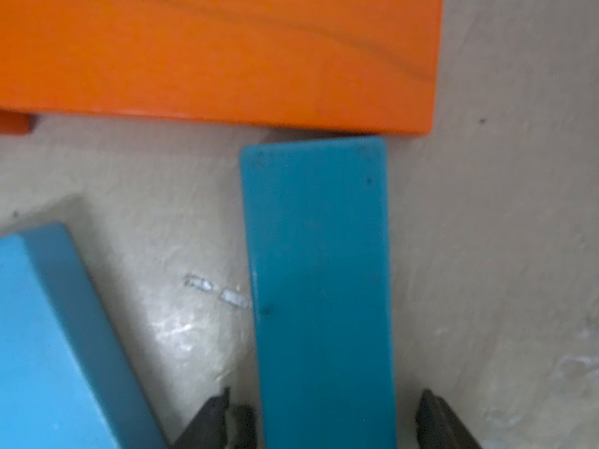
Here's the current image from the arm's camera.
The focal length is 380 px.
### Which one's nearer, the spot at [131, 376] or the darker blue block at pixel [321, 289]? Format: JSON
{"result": "darker blue block at pixel [321, 289]"}

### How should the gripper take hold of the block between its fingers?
Close on its two long sides

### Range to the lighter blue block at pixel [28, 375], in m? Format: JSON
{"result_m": 0.086}

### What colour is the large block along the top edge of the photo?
Orange

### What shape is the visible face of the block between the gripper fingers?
A long rectangle

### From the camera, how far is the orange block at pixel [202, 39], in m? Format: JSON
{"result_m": 0.075}

